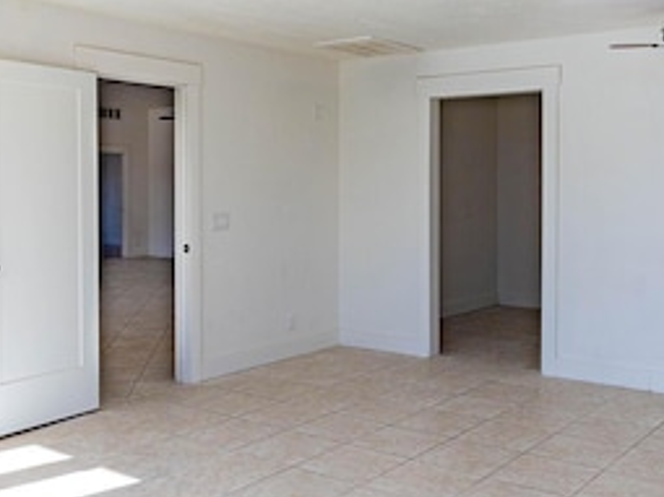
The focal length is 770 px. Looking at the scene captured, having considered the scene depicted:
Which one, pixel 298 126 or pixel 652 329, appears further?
pixel 298 126

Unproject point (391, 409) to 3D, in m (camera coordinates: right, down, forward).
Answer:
(0.41, 1.06, 5.11)

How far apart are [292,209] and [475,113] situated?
10.9ft

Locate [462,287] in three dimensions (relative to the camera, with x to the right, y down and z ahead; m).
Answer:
(1.53, 0.44, 8.85)

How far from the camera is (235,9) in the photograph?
4.97 meters

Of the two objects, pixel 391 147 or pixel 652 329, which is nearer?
pixel 652 329

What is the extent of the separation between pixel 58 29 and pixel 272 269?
2.52 meters

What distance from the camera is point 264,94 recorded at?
634 cm

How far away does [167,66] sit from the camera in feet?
18.3

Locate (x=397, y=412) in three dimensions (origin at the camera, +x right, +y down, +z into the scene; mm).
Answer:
(440, 1068, 5047)

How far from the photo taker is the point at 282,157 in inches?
257

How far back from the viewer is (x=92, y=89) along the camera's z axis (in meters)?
5.02

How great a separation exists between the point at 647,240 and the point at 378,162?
242 centimetres

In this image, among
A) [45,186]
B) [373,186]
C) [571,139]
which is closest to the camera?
[45,186]

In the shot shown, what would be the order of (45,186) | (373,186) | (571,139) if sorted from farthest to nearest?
(373,186)
(571,139)
(45,186)

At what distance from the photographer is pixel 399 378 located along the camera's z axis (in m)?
5.90

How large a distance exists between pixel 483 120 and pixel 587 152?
3.54m

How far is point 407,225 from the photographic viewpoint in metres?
6.64

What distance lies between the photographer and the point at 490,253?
9.30m

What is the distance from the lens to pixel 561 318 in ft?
19.2

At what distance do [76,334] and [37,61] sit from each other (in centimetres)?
174

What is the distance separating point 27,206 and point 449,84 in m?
3.40
